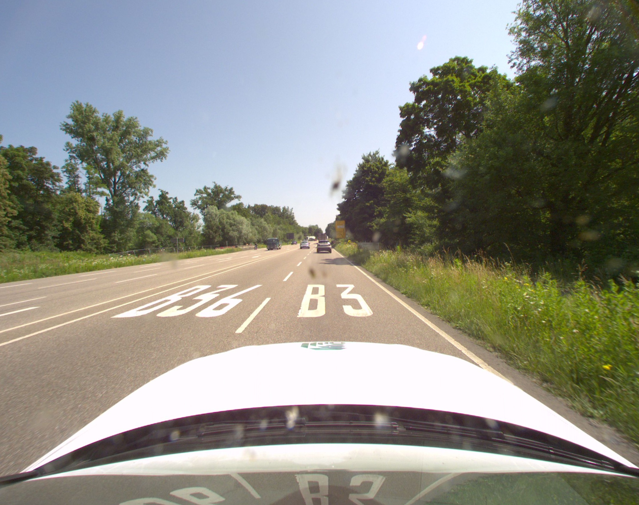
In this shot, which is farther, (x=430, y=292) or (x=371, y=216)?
(x=371, y=216)

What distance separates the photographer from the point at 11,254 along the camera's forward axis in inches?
1061

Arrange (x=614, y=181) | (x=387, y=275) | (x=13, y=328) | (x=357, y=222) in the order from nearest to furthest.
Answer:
(x=13, y=328) < (x=387, y=275) < (x=614, y=181) < (x=357, y=222)

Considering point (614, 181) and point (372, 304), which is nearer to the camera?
point (372, 304)

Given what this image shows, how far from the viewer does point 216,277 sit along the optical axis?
37.8 feet

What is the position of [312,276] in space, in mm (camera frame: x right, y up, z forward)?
(-302, -976, 11403)

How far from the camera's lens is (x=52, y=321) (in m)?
5.53

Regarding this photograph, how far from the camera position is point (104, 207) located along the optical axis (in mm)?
64682

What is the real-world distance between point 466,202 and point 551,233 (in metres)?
4.24

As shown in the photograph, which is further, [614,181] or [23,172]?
[23,172]

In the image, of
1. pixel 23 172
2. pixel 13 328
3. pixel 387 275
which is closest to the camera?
pixel 13 328

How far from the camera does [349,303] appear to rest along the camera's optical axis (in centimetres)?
662

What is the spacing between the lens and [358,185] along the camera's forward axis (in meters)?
52.2

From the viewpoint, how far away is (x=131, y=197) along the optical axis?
63942 mm

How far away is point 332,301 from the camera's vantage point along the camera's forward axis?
22.7 ft

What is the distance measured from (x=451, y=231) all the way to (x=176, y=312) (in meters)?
21.1

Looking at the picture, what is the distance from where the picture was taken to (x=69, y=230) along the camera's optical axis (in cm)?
4783

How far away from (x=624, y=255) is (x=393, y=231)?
2718 centimetres

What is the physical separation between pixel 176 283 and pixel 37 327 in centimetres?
526

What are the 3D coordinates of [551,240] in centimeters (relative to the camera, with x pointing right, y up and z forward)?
(1185, 64, 1392)

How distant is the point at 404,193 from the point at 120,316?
31.8 metres

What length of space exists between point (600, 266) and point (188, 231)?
68845 mm

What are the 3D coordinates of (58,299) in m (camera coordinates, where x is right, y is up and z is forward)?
(-7.88, -1.40, 8.37)
